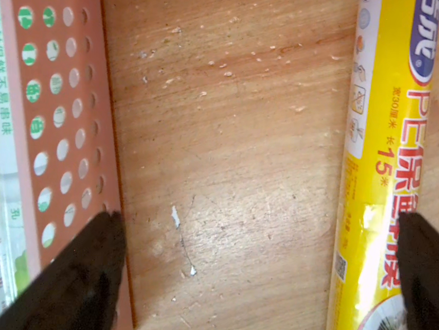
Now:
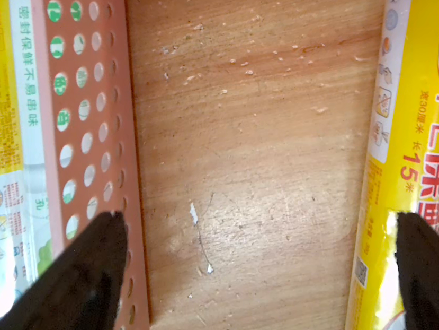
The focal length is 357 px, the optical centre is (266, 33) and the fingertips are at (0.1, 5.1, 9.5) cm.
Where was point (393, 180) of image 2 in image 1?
[369, 175]
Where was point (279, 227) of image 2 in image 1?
[261, 226]
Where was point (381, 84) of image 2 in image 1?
[355, 82]
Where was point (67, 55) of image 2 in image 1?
[40, 62]
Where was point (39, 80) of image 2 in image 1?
[11, 88]
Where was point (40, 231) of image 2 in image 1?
[16, 241]
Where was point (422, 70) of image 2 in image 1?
[394, 67]
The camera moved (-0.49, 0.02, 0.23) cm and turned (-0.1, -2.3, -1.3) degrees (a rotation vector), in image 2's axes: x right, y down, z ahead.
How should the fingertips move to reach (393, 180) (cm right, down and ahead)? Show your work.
Match in image 1: (369, 175)
Lens distortion: small
Without the rotation = (369, 175) rotated by (0.1, 2.3, 1.3) degrees = (381, 179)
Shift in x = 381 − 393 = -12 px
Pixels from centre = 381 − 266 = 115 px
Depth = (focal length × move right − pixels from centre × move ahead) / shift = (357 × (-0.49) − 115 × 0.23) / (-12) = (-174.93 − 26.45) / (-12) = -201.38 / (-12) = 16.8 cm
Right of the camera ≈ 6.0 cm
Down from the camera ≈ 6.5 cm
From the fingertips = (right, down, depth) − fingertips = (6.0, 6.5, 16.8) − (0.1, 5.1, 9.5) = (5.9, 1.4, 7.3) cm
Between the fingers? no
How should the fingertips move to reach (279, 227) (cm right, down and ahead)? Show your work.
Match in image 1: (261, 226)
Lens distortion: small
Without the rotation = (261, 226) rotated by (0.1, 2.3, 1.3) degrees = (271, 225)
Shift in x = 271 − 279 = -8 px, too small to triangulate
Depth ≈ 21.6 cm
Right of the camera ≈ 0.8 cm
Down from the camera ≈ 11.0 cm
From the fingertips = (right, down, depth) − fingertips = (0.8, 11.0, 21.6) − (0.1, 5.1, 9.5) = (0.7, 5.9, 12.1) cm
Between the fingers? no
